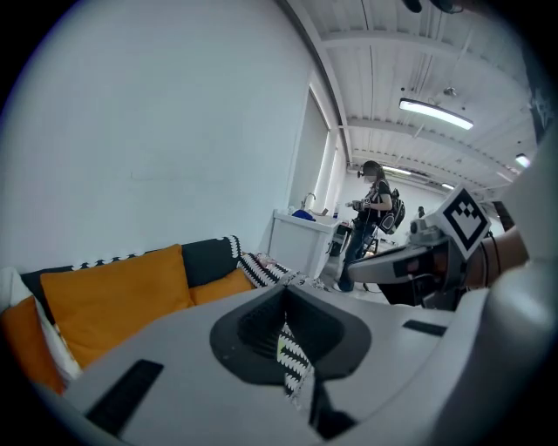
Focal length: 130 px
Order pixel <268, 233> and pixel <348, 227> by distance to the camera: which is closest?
pixel <268, 233>
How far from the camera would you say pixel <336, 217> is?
1.66 meters
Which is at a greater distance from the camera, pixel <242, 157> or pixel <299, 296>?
pixel <242, 157>
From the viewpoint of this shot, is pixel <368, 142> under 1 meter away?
no
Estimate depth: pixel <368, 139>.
2.63 meters
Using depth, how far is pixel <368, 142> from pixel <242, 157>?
3.67 meters
